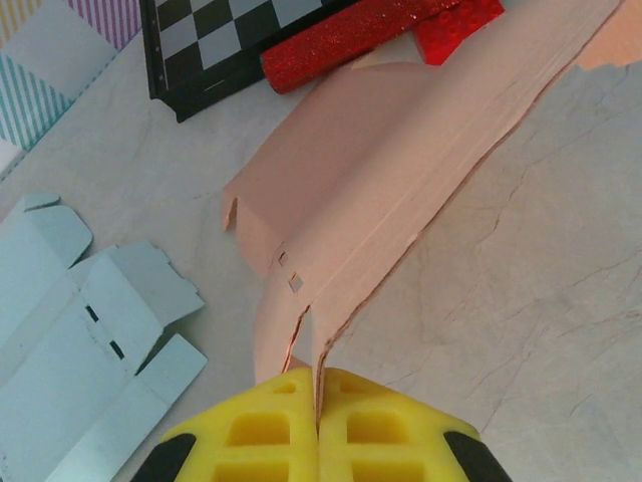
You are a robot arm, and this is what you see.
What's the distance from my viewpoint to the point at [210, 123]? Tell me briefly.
I'd estimate 0.391 meters.

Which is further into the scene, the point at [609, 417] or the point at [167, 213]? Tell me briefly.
The farther one is the point at [167, 213].

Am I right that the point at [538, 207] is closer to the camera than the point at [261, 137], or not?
yes

